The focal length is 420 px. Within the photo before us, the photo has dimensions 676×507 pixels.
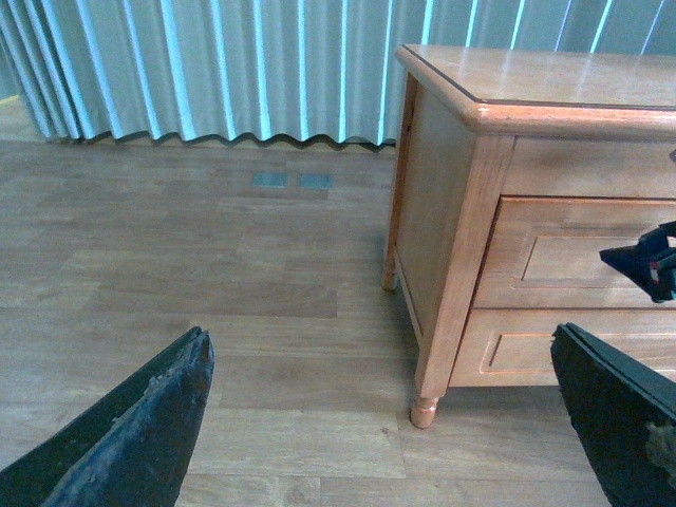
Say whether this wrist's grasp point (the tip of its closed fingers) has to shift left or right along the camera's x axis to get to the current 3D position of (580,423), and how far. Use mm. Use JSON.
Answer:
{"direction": "right", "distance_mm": 42}

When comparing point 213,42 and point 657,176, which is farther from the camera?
point 213,42

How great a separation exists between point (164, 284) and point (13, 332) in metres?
0.300

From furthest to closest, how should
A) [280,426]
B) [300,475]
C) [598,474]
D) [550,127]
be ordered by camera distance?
[280,426] > [300,475] > [550,127] > [598,474]

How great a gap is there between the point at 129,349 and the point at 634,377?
0.883 metres

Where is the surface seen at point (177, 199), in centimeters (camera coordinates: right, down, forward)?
(-52.7, -19.9, 138.4)

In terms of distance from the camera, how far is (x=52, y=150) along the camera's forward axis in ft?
5.725

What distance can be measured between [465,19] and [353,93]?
0.504 meters

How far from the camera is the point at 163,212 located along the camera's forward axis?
4.264 ft

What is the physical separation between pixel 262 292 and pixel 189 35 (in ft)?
3.876

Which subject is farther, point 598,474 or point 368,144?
point 368,144

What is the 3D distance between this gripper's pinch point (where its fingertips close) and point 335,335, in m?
0.773

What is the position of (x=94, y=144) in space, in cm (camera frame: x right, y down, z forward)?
(-106.4, -50.5, 182.6)

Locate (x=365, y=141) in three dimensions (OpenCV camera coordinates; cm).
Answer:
(12.7, -53.3, 189.2)

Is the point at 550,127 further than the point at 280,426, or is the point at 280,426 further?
the point at 280,426

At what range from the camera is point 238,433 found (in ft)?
2.186

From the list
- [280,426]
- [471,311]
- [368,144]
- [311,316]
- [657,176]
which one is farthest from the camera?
[368,144]

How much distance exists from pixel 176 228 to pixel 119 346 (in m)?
0.480

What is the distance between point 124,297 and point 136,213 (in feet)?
1.419

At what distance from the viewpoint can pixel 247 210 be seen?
133.3 cm

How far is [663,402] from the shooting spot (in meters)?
0.071

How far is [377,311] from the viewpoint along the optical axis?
3.057ft

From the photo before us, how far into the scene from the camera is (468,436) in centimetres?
67.2

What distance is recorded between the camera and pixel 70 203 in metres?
1.335

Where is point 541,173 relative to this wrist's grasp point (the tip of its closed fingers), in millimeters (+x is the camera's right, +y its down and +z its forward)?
(195, -105, 320)

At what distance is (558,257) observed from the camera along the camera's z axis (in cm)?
48.5

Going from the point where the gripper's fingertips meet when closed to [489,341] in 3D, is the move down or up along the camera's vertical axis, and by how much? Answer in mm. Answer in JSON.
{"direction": "down", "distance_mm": 91}
